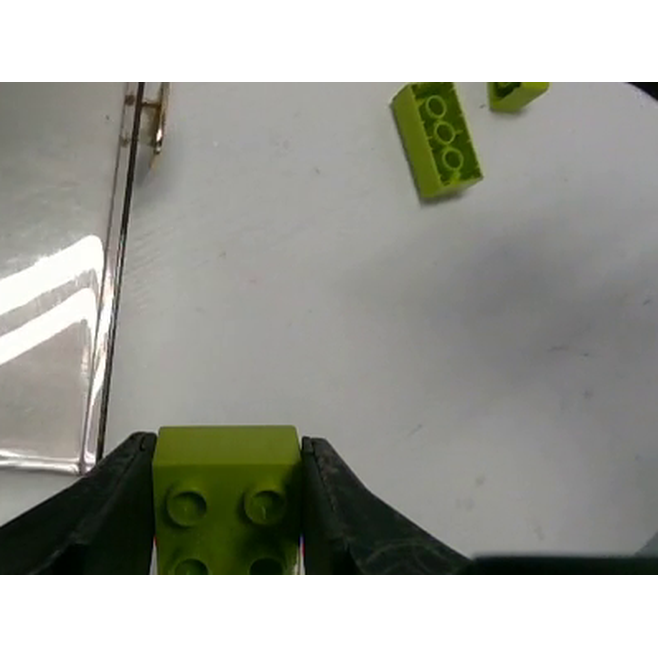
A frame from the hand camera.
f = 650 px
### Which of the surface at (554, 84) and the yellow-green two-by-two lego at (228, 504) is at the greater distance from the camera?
surface at (554, 84)

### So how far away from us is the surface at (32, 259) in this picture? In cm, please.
30.8

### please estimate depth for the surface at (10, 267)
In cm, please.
30.4

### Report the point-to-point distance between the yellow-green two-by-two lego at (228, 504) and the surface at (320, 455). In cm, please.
2.3

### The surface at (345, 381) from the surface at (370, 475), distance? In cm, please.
5.5

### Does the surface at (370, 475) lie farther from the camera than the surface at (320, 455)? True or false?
True.

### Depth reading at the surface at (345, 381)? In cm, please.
36.8

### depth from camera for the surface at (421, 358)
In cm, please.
39.1

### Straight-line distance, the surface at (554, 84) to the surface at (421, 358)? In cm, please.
21.8

